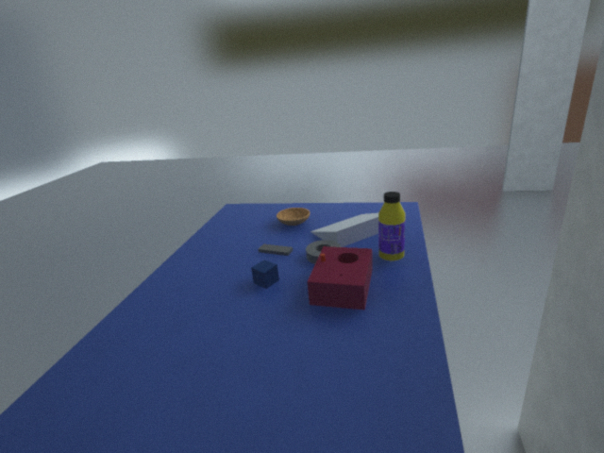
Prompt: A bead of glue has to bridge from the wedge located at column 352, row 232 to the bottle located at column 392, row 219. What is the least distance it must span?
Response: 6.5 centimetres

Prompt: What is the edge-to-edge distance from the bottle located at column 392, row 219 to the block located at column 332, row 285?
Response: 4.5 centimetres

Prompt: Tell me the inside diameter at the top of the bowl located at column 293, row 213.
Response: 7.8 centimetres

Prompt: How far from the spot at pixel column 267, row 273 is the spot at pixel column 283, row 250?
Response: 12.6 centimetres

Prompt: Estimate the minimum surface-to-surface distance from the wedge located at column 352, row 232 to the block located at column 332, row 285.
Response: 7.6 centimetres

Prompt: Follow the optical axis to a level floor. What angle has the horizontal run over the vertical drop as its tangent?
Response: 66°

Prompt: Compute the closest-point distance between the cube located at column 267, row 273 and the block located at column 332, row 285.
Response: 7.5 centimetres

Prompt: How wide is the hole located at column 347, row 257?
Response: 3.8 centimetres

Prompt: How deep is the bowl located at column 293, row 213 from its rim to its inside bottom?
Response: 2.0 centimetres

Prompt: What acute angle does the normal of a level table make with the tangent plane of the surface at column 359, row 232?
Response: 0°

